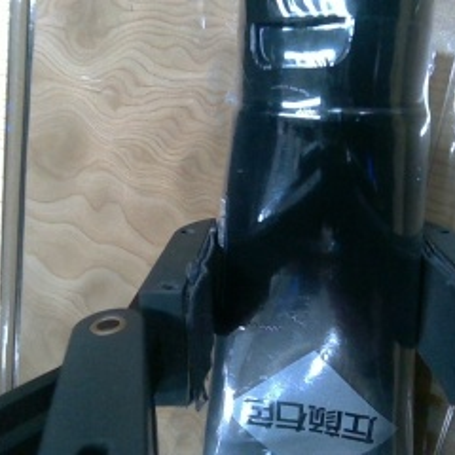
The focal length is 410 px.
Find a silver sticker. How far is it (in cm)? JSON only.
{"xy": [304, 412], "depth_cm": 7.8}
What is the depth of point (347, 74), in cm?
7.3
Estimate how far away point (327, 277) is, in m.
0.078
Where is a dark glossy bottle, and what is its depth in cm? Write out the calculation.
Position in the image: (321, 226)
Edges: (220, 220), (419, 233)
Size in pixels = sqrt((419 - 220)**2 + (233 - 220)**2) = 199 px
Actual size ~ 4.0 cm
Distance = focal length * actual size / size in pixels = 410 * 4.0 / 199 = 8.2 cm
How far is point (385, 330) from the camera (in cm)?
7.9
